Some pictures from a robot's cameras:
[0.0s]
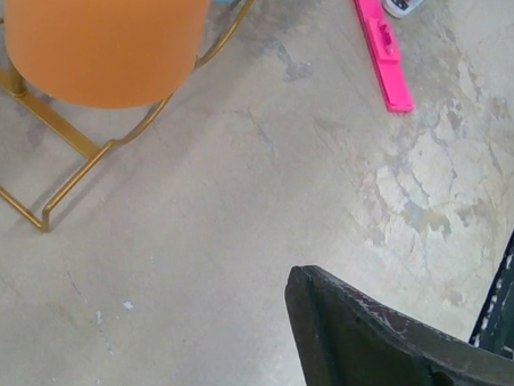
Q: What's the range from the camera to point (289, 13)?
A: roughly 50.2 centimetres
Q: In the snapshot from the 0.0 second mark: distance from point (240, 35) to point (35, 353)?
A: roughly 33.0 centimetres
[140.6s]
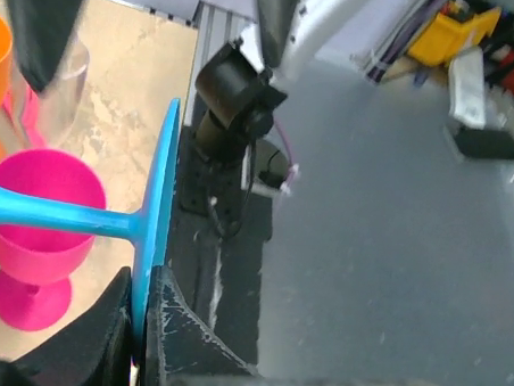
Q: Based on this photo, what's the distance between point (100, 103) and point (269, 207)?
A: roughly 24.4 centimetres
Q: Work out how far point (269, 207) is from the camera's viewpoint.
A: roughly 59.4 centimetres
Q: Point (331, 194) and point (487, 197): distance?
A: roughly 27.1 centimetres
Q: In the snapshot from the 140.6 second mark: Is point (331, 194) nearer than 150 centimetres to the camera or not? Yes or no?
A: yes
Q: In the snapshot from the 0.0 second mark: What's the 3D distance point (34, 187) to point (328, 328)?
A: roughly 27.9 centimetres
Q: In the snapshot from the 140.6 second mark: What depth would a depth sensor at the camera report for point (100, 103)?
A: roughly 58.8 centimetres
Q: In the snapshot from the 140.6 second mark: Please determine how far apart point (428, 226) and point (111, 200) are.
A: roughly 41.9 centimetres
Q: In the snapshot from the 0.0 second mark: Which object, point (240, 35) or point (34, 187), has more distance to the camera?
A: point (240, 35)
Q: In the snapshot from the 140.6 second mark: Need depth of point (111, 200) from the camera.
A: roughly 51.9 centimetres
